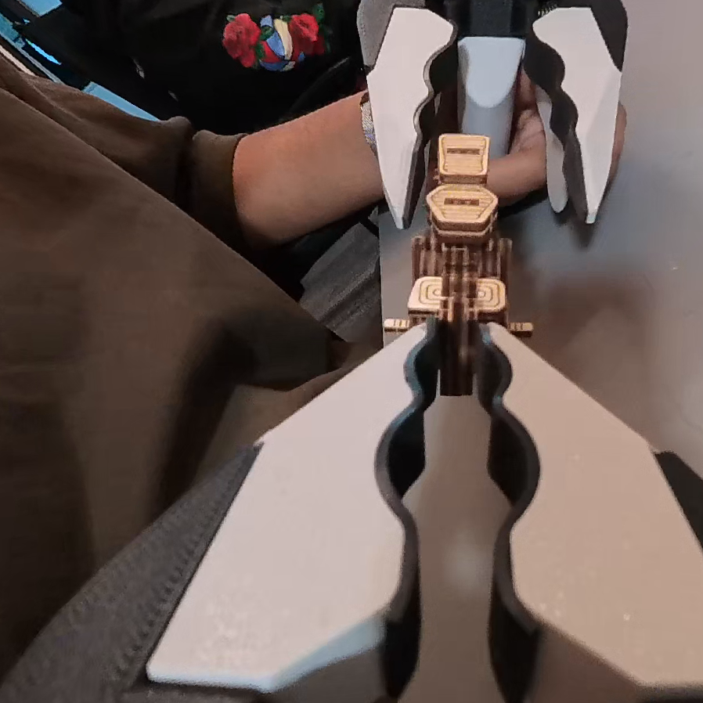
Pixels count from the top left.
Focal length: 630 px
Range to the surface at (372, 300)? [m]
Answer:
1.771
depth from camera for the surface at (640, 517)
[m]
Answer:
0.076
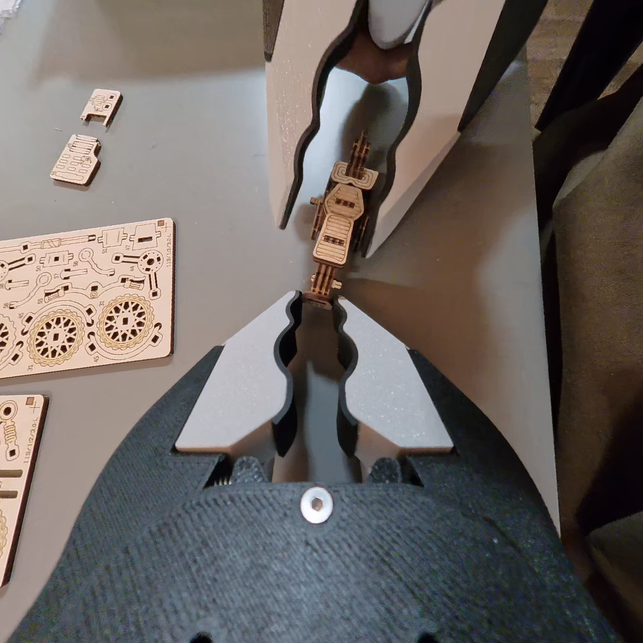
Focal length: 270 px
Range to the surface at (441, 115)? [m]
Answer:
0.108
depth from camera for the surface at (453, 6)
[m]
Answer:
0.094
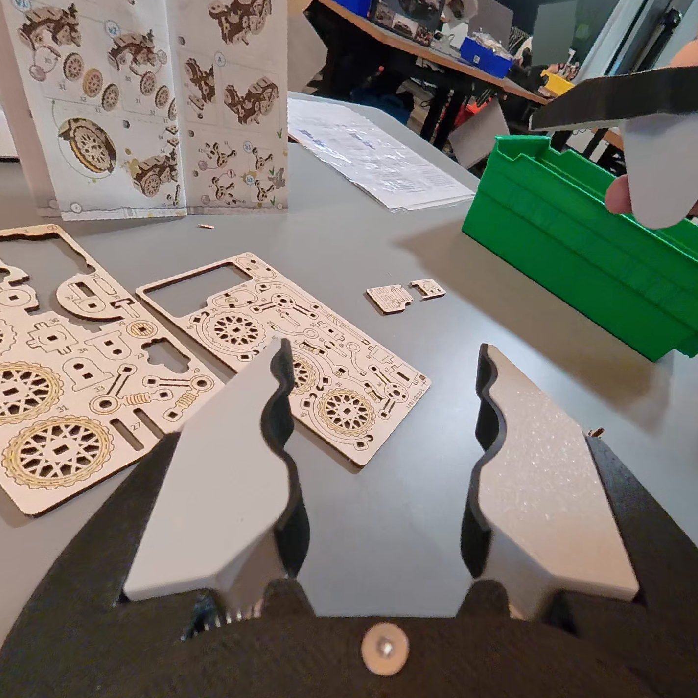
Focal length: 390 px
Range to the surface at (458, 410)? [m]
Answer:
0.253
depth from camera for the surface at (329, 248)
[m]
Answer:
0.352
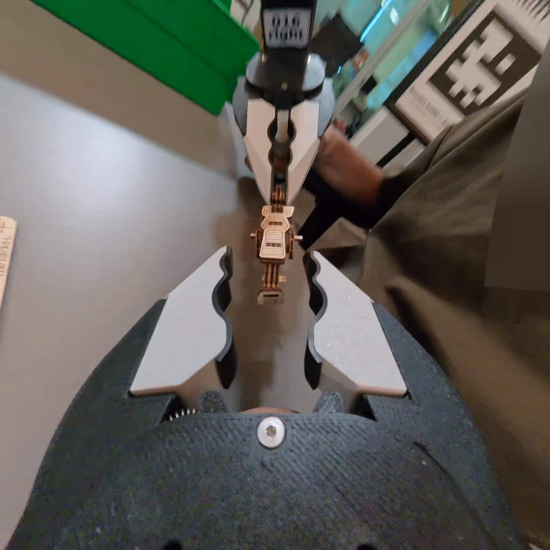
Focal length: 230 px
Range to the surface at (172, 349)? [m]
Answer:
0.073
depth from camera for the surface at (14, 95)
[m]
Answer:
0.158
